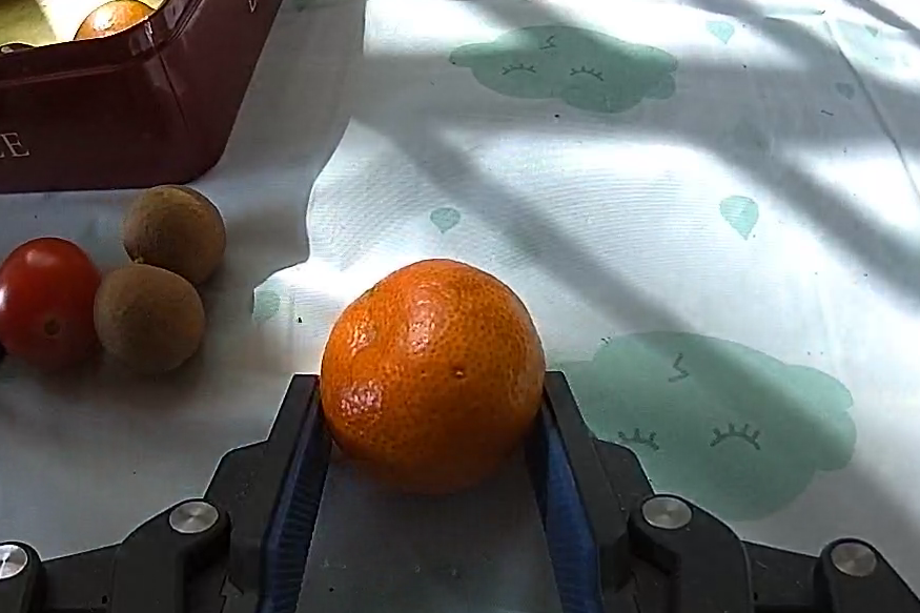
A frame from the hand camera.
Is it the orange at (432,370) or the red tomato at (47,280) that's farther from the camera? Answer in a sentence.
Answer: The red tomato is farther.
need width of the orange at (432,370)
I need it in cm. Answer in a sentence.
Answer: I'd estimate 3.7cm.
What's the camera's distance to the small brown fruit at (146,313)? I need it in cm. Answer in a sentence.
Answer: Its depth is about 12.8cm.
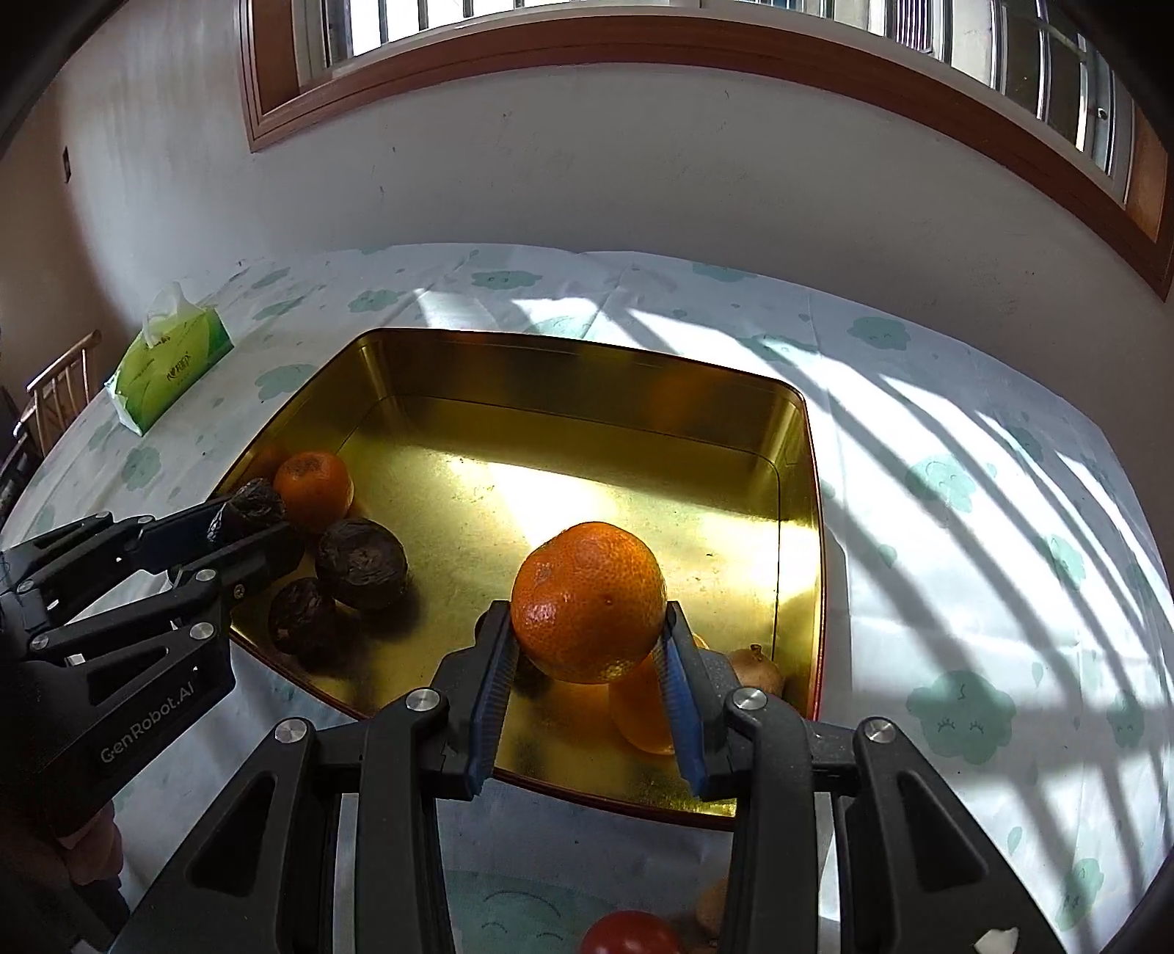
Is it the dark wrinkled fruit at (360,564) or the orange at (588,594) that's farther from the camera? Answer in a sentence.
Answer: The dark wrinkled fruit is farther.
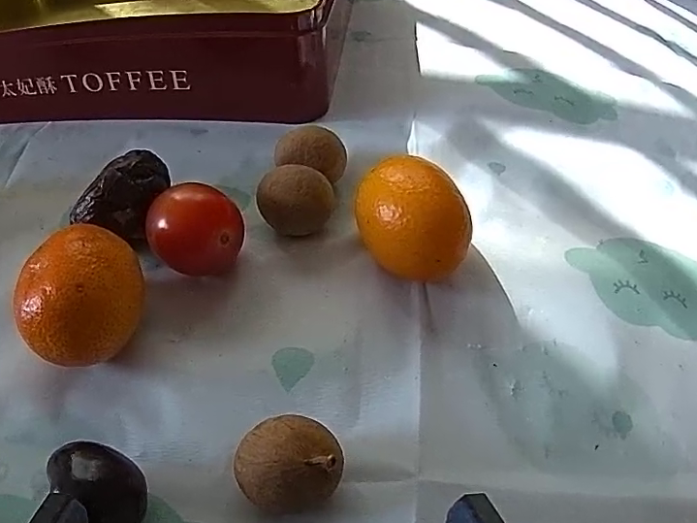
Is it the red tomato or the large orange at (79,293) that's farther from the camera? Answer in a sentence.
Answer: The red tomato is farther.
